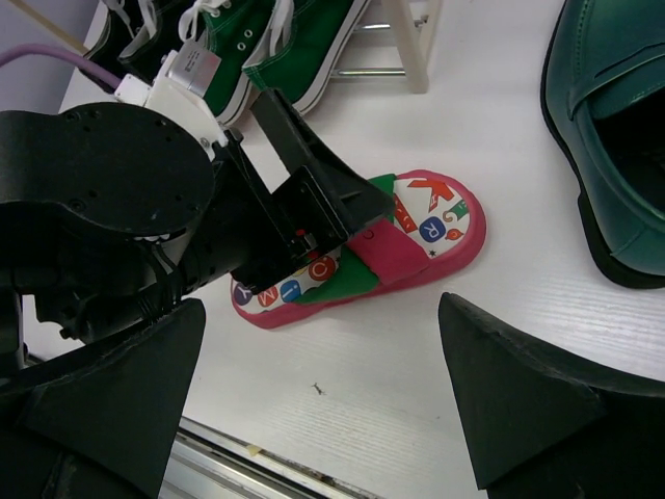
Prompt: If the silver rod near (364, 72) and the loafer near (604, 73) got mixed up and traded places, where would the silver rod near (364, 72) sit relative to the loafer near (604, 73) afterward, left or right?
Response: right

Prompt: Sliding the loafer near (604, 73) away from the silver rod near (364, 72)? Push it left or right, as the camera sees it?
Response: right

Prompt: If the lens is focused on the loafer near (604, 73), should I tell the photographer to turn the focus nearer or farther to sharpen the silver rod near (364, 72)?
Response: farther

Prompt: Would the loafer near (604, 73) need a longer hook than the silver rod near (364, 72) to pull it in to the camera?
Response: no

